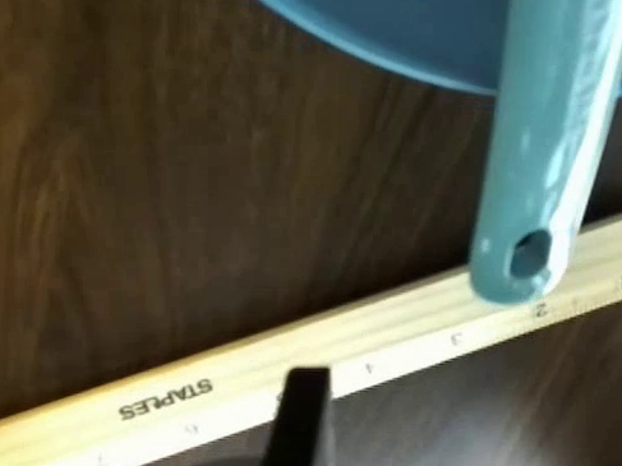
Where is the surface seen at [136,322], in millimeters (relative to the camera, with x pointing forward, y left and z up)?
(238, 43, -23)

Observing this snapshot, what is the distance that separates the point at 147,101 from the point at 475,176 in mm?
82

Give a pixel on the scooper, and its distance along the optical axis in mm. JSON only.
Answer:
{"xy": [574, 82], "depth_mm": 135}

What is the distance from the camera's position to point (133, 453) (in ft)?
0.844

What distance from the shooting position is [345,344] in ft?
0.824

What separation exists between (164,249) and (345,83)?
5.9cm

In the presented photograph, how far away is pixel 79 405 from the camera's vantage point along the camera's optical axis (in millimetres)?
243

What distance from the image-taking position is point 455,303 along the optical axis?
252 millimetres

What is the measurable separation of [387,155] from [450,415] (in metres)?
0.096

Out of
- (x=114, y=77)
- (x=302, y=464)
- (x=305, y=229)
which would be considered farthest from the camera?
(x=305, y=229)

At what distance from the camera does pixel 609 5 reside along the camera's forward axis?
128 mm

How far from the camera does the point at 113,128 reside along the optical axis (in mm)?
208

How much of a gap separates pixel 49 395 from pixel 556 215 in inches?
5.80

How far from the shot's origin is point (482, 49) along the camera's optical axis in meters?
0.148

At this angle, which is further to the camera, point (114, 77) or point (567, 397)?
point (567, 397)

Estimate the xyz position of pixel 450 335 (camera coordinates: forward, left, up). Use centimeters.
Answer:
(25.8, -3.9, -2.9)

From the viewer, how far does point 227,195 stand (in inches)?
8.78

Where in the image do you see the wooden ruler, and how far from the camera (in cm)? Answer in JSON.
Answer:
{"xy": [151, 397], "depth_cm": 24.7}

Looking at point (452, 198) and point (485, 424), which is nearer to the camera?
point (452, 198)
